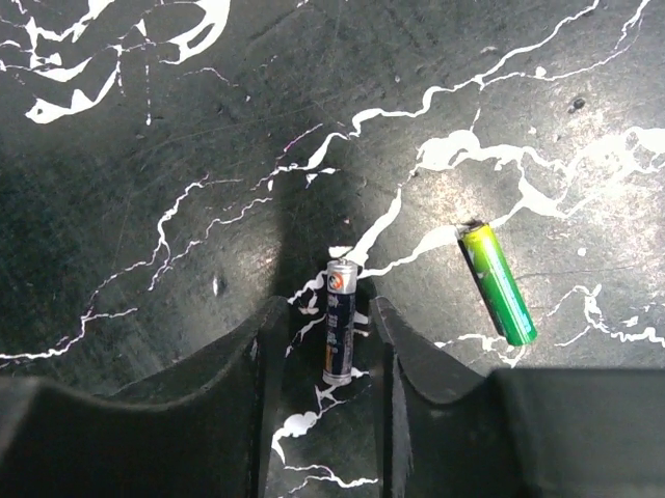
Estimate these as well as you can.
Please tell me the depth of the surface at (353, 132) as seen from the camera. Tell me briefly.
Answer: 14.9 centimeters from the camera.
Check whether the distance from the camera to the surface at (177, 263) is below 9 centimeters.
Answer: no
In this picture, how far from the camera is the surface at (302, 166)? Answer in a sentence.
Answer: It's about 15.1 centimeters away.
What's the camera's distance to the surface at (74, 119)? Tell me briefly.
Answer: Roughly 15.3 centimeters from the viewpoint.
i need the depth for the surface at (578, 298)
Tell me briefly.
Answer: About 15.3 centimeters from the camera.
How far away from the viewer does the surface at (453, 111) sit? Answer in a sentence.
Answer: The depth is 14.6 centimeters.
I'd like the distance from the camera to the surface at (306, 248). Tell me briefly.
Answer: Estimated at 15.5 centimeters.
